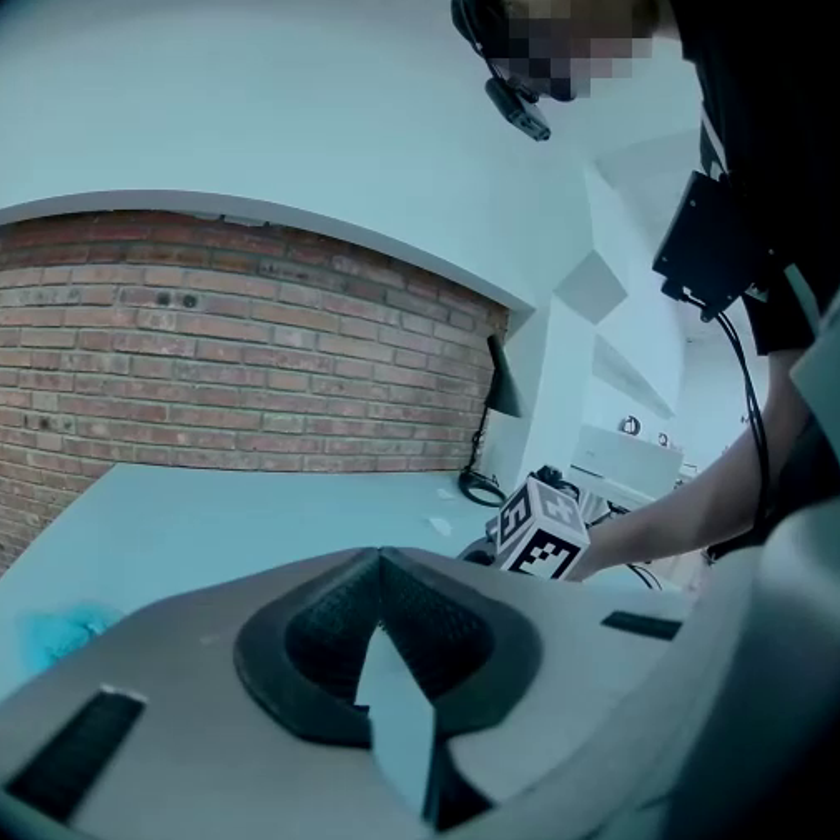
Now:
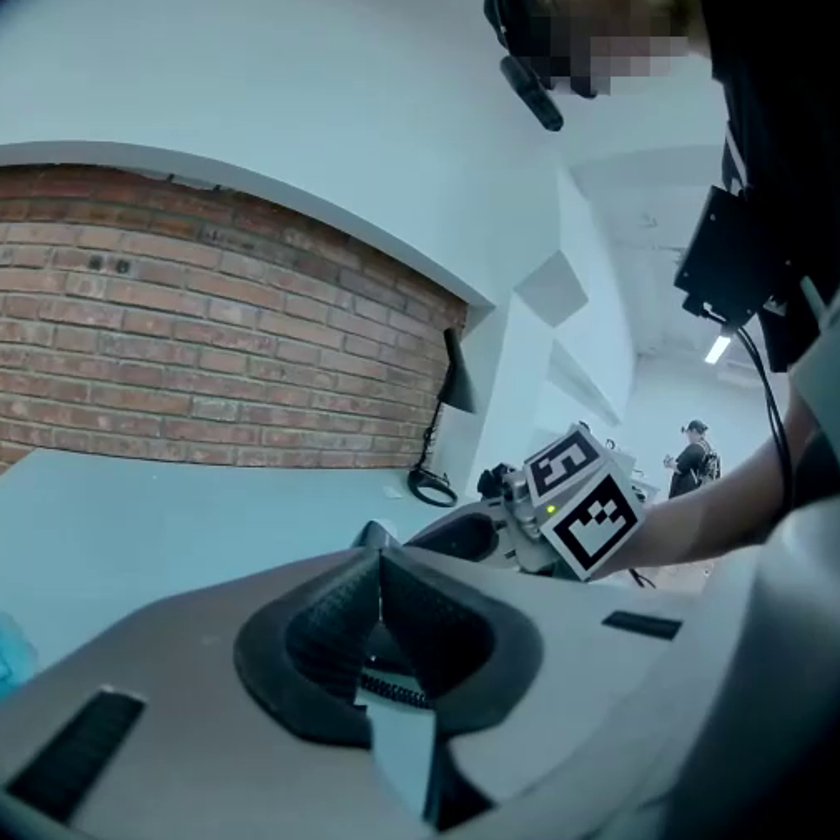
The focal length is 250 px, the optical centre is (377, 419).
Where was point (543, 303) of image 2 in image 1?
[582, 302]
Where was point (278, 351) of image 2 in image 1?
[336, 369]
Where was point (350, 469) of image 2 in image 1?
[403, 473]
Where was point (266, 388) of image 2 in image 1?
[327, 402]
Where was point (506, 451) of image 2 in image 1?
[553, 452]
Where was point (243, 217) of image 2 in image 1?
[294, 249]
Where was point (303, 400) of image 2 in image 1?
[360, 411]
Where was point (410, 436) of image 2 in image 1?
[459, 440]
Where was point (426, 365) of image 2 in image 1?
[472, 371]
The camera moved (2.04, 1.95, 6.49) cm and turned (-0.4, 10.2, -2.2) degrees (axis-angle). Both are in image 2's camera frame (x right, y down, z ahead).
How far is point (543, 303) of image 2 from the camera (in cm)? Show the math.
In image 1: (582, 302)
Lens distortion: too large to triangulate
Estimated depth ~ 83.8 cm
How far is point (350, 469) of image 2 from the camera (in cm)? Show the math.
In image 1: (403, 473)
Lens distortion: small
With the camera's turn undone = (403, 473) rotated by (0.4, -10.2, 2.2) degrees = (356, 471)
Parallax in x = 356 - 350 = 6 px, too small to triangulate
Estimated depth ~ 80.8 cm
